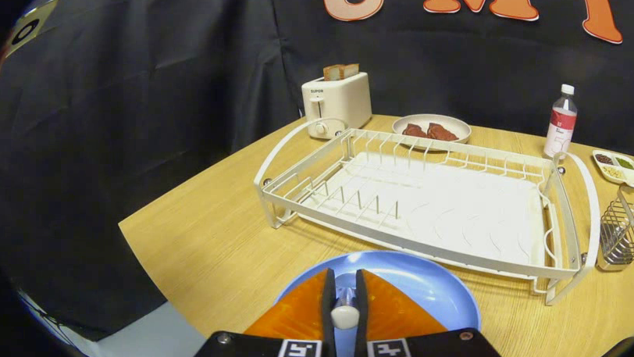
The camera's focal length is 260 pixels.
> what depth is the pale dish seen at 432,129 at
Roughly is fine.
57 cm
> Measure the straight-line distance from the spoon seen at 345,312 to point 222,319. Roughly is fine.
20 cm
> distance from camera to the spoon seen at 345,312? Roughly is fine.
10 cm
> Please identify which of point 244,337 and the wooden worktop seen at 211,244 is nearest the camera.
Point 244,337
> Given point 413,309 and point 399,151, return the one closer to the camera.
Point 413,309
